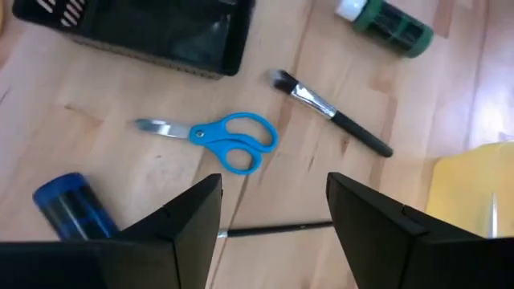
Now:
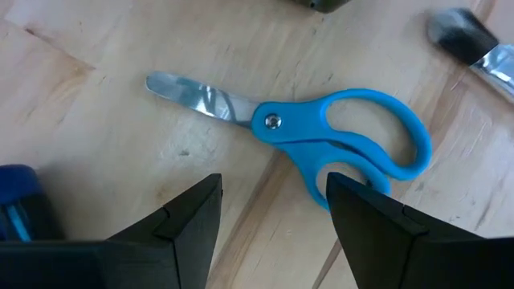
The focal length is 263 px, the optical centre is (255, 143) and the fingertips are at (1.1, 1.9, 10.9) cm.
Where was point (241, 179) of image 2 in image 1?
[189, 164]
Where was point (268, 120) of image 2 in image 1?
[197, 133]
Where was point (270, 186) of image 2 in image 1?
[203, 165]
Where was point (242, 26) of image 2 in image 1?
[179, 90]
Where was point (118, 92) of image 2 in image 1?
[119, 131]
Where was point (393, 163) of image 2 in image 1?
[261, 145]
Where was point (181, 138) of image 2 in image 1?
[155, 149]
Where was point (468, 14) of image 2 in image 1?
[283, 72]
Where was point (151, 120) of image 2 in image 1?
[138, 143]
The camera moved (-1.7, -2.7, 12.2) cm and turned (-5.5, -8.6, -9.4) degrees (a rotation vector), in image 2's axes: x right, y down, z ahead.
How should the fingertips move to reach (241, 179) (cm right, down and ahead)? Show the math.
Match in image 1: (189, 164)
Lens distortion: small
Without the rotation = (189, 164) rotated by (5.5, 8.6, 9.4) degrees = (229, 131)
Parallax in y = 131 - 179 = -48 px
Pixels from centre = 131 - 143 = -12 px
Depth = (focal length * move down - pixels from centre * move ahead) / parallax = (263 * (-2.7) - (-12) * 12.2) / (-48) = (-710.1 - (-146.4)) / (-48) = -563.7 / (-48) = 11.7 cm
Right of the camera = (x - centre x) * depth / focal length = (241 - 255) * 11.7 / 263 = -0.6 cm
Down from the camera = (y - centre y) * depth / focal length = (179 - 143) * 11.7 / 263 = 1.6 cm
Offset = (right, down, depth) - fingertips = (-0.6, 1.6, 11.7) - (1.1, 1.9, 10.9) = (-1.7, -0.3, 0.8) cm
Between the fingers? maybe
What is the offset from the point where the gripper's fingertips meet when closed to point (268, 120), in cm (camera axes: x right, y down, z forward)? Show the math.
Match in image 1: (197, 133)
Lens distortion: small
Without the rotation = (197, 133) rotated by (5.5, 8.6, 9.4) degrees = (241, 102)
Parallax in x = 241 - 268 = -27 px
Pixels from centre = 241 - 255 = -14 px
Depth = (focal length * move right - pixels from centre * move ahead) / parallax = (263 * (-1.7) - (-14) * 12.2) / (-27) = (-447.1 - (-170.8)) / (-27) = -276.3 / (-27) = 10.2 cm
Right of the camera = (x - centre x) * depth / focal length = (268 - 255) * 10.2 / 263 = 0.5 cm
Down from the camera = (y - centre y) * depth / focal length = (120 - 143) * 10.2 / 263 = -0.9 cm
Offset = (right, down, depth) - fingertips = (0.5, -0.9, 10.2) - (1.1, 1.9, 10.9) = (-0.6, -2.8, -0.7) cm
Between the fingers? no
